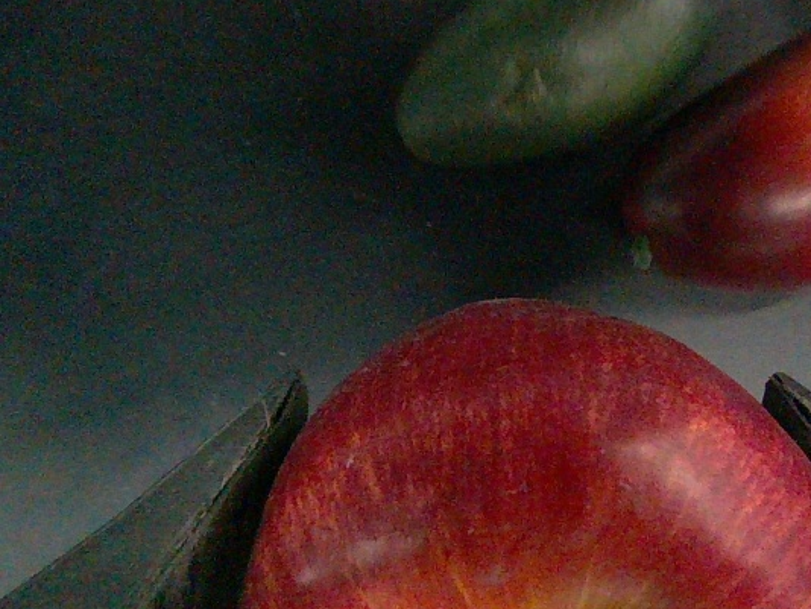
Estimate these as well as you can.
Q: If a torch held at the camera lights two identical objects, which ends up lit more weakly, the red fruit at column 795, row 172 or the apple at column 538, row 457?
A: the red fruit
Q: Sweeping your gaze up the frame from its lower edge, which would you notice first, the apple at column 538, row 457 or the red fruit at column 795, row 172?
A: the apple
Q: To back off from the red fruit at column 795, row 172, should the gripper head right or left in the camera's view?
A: left
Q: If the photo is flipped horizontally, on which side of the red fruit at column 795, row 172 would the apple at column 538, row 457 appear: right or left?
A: right
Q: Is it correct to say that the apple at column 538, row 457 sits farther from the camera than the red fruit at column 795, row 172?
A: no
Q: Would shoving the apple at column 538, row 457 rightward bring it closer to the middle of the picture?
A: no
